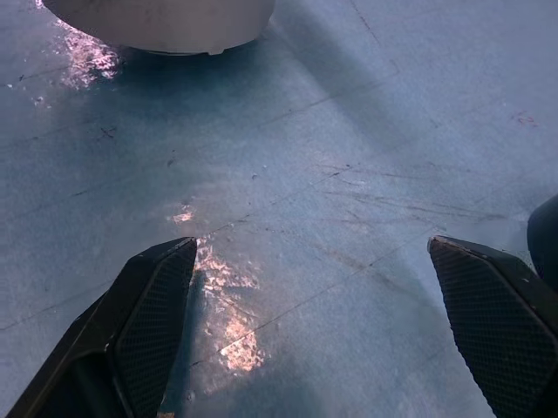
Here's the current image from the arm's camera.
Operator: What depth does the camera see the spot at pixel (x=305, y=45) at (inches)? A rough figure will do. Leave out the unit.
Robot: 7
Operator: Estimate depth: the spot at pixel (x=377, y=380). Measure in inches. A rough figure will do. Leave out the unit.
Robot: 4
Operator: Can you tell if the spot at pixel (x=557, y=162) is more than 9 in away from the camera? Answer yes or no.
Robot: no
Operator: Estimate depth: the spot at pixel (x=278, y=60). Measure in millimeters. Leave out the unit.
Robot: 172
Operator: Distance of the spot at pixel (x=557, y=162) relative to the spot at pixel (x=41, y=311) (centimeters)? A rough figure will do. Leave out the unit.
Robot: 22
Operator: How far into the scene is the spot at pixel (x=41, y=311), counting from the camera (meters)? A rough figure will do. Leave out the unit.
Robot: 0.11
